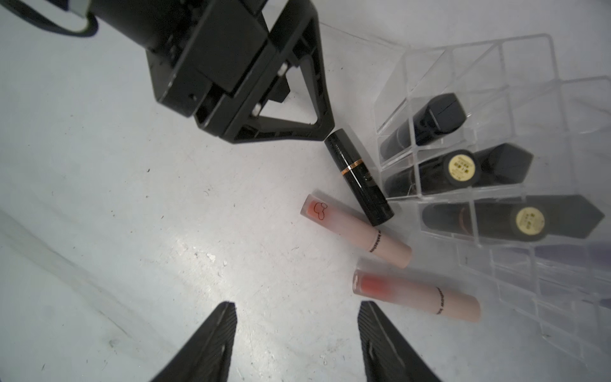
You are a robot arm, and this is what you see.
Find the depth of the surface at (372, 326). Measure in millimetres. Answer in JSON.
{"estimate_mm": 84}
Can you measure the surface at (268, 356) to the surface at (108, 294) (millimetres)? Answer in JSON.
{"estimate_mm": 157}
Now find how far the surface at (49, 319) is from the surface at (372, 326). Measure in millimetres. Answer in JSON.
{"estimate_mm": 293}
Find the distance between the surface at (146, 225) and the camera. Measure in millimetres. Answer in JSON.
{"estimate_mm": 200}
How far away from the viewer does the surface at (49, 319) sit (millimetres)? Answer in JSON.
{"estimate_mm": 199}
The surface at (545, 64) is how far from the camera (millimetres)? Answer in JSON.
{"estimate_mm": 187}
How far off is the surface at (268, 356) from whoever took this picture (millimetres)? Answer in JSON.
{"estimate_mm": 183}
